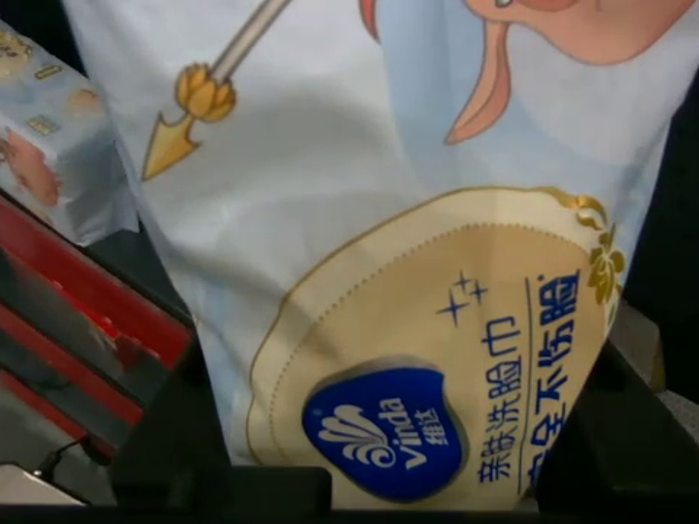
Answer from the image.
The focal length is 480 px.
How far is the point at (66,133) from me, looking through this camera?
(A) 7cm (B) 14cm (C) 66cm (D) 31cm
D
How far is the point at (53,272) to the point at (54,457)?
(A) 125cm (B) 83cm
B
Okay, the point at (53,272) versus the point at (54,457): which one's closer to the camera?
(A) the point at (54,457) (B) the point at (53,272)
B
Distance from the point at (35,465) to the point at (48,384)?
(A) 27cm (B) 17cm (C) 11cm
B
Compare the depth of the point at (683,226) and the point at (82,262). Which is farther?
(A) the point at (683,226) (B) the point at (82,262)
A
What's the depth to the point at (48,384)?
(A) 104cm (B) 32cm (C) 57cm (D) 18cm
A
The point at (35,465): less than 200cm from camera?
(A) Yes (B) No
A
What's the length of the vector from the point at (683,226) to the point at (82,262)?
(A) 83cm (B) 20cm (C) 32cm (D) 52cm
D
